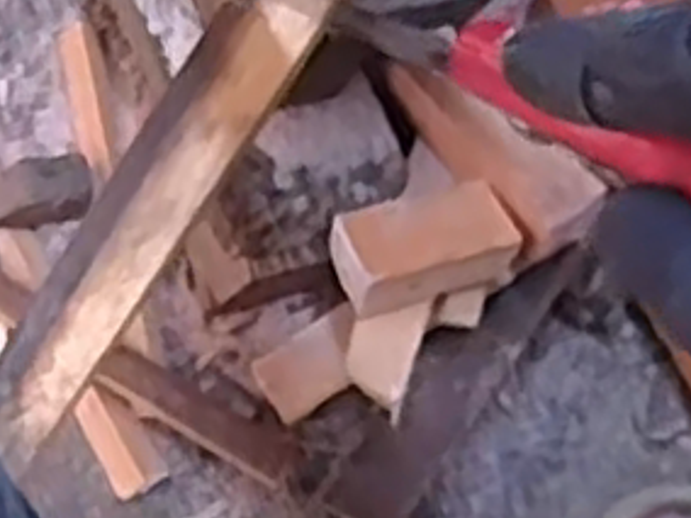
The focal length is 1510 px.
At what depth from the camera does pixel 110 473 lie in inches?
31.25

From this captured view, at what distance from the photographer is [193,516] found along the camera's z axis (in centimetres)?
79.3

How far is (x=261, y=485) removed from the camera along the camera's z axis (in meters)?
0.794

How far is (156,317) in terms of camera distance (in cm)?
82.0

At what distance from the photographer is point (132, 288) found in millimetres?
613

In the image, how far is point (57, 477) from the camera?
0.792 meters

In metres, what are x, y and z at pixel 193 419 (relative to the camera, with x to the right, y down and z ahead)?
(-0.079, 0.083, 0.780)

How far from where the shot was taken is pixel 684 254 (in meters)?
0.278

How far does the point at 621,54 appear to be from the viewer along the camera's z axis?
0.278 meters

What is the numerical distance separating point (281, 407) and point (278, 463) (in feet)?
0.096

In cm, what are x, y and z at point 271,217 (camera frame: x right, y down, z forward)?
(-3.7, -2.0, 74.2)

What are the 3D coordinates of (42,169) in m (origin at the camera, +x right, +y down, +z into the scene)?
(-0.166, -0.049, 0.814)

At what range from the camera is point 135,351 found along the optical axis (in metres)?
0.802
